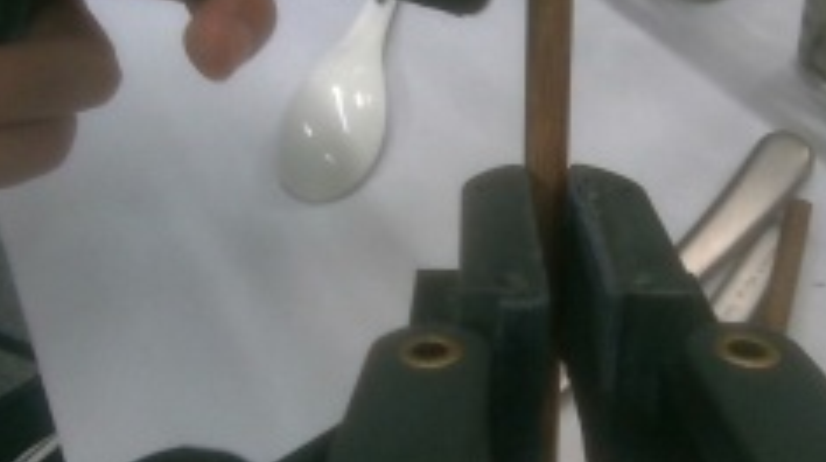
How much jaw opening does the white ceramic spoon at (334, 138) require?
30 mm.
